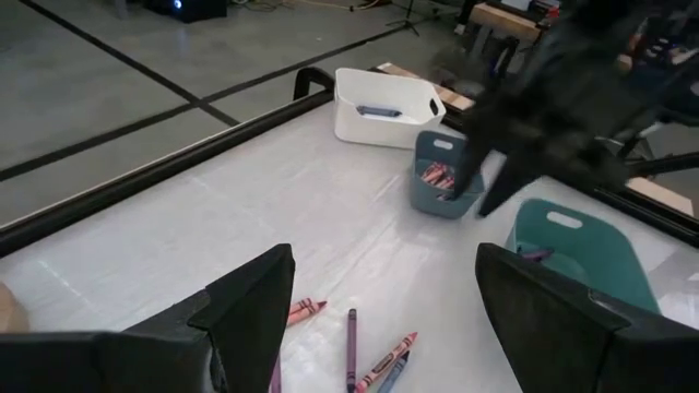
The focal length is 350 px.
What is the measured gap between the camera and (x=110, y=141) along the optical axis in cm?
157.4

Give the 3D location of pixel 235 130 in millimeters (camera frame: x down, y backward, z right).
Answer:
(-114, -585, -194)

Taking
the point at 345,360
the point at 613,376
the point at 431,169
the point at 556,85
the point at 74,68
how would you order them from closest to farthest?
the point at 613,376
the point at 556,85
the point at 345,360
the point at 431,169
the point at 74,68

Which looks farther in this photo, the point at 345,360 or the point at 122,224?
the point at 122,224

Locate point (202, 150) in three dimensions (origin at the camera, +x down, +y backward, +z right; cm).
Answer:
(-7.4, -53.4, -22.7)

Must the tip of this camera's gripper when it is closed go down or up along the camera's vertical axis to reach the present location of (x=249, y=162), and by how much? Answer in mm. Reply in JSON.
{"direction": "up", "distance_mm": 77}

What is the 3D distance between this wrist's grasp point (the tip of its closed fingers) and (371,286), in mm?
335

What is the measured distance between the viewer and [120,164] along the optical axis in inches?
58.34

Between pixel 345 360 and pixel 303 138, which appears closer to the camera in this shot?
pixel 345 360

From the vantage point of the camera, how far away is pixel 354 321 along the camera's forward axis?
1.266ft

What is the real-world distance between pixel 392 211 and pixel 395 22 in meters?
3.380

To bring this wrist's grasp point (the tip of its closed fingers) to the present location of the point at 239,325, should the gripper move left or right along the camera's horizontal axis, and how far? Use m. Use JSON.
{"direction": "left", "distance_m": 0.032}

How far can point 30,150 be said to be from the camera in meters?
1.458

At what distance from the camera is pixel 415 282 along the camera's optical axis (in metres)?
0.451

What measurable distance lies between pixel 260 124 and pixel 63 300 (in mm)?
373

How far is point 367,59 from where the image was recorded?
8.792 ft

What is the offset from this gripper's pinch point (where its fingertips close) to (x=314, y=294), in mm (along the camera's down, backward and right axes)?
(90, -297, -54)

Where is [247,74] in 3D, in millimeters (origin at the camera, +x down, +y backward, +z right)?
(-799, -2263, -675)

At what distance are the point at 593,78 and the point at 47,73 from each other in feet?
8.196

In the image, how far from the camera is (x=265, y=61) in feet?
8.057

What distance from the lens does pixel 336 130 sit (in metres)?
0.636

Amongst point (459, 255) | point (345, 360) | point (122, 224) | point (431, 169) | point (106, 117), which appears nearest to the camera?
point (345, 360)

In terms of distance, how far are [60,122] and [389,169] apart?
174.1cm

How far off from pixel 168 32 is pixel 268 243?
272.2cm

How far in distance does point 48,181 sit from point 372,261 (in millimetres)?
1506

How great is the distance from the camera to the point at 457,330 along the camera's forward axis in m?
0.411
